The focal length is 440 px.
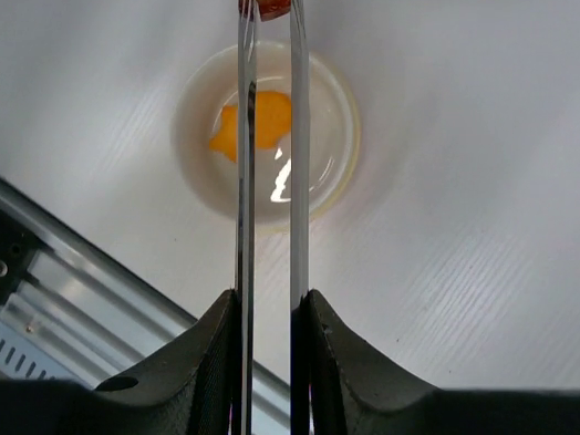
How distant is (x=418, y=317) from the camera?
0.30 m

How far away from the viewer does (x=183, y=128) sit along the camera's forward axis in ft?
0.90

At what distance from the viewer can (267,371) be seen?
0.32m

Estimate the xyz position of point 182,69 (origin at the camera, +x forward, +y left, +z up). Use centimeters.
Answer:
(31.6, 7.8, 10.7)

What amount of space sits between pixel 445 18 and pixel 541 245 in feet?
0.53

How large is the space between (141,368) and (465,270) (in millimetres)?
259

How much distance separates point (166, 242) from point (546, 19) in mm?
295

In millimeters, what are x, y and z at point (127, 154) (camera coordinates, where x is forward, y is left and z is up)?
(327, 122, 47)

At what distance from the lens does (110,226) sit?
333 millimetres

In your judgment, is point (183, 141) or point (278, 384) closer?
point (183, 141)

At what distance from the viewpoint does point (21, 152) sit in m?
0.34

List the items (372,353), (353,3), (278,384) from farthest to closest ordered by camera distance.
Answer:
1. (278,384)
2. (353,3)
3. (372,353)

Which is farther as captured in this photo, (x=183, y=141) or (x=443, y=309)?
(x=443, y=309)

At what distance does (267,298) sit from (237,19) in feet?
0.65

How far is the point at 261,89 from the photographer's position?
0.28 m

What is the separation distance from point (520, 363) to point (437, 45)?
220mm

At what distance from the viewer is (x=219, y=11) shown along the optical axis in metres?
0.31

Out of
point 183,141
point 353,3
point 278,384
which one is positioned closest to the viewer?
point 183,141

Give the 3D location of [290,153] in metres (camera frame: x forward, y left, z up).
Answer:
(0.287, 0.000, 0.042)

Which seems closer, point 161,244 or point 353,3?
point 353,3

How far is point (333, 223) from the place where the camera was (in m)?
0.31

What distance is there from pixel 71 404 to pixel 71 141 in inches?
13.56

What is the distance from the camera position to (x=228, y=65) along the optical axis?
264 mm
